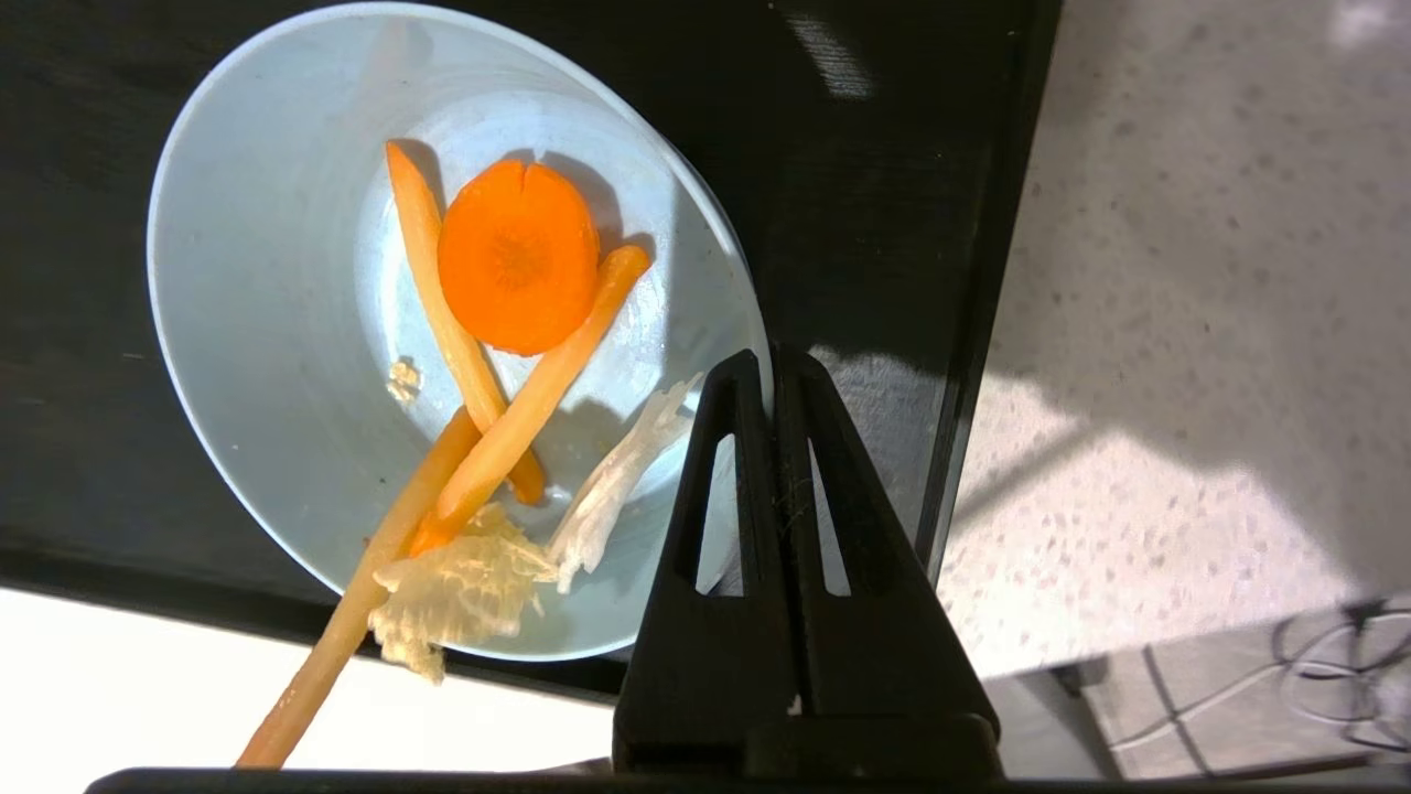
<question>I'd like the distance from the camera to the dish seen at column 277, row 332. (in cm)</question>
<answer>About 16 centimetres</answer>
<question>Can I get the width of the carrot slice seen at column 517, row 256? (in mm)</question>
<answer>About 35 millimetres</answer>
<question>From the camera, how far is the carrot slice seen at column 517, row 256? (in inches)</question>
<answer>About 6 inches</answer>
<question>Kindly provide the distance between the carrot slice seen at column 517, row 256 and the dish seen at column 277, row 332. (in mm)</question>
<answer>About 61 millimetres</answer>
